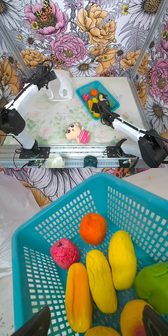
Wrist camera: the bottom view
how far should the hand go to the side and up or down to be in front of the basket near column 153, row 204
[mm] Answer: Move 90mm to the right and 90mm up.
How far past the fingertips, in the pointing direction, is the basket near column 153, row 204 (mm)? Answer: 99mm more.
